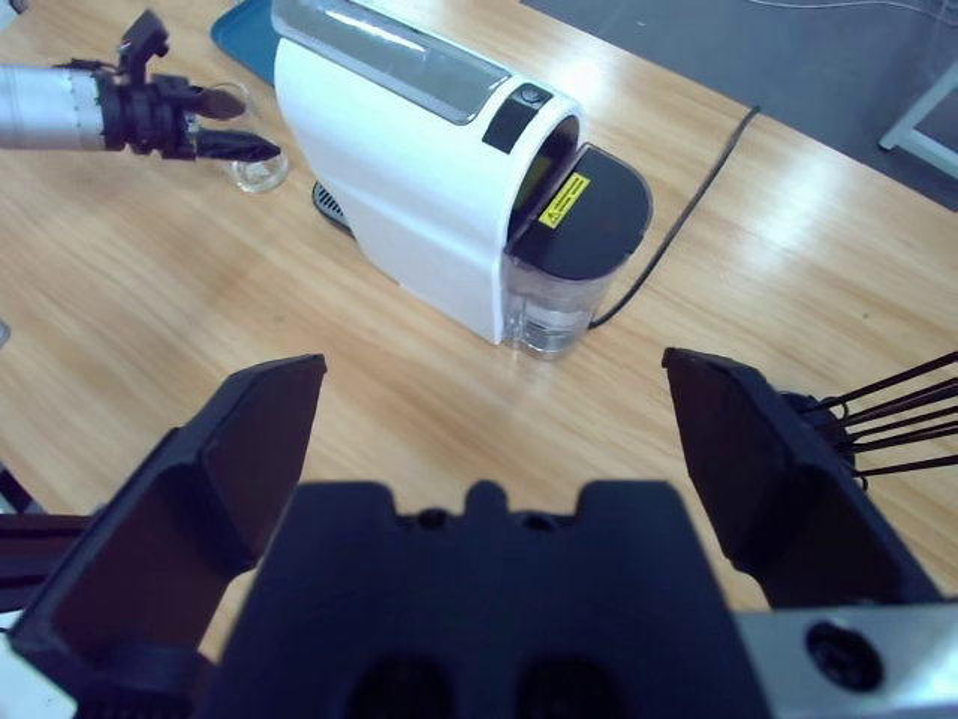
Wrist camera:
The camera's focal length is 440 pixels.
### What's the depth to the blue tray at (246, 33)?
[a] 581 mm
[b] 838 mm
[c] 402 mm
a

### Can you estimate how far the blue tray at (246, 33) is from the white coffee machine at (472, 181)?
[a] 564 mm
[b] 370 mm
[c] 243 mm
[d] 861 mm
a

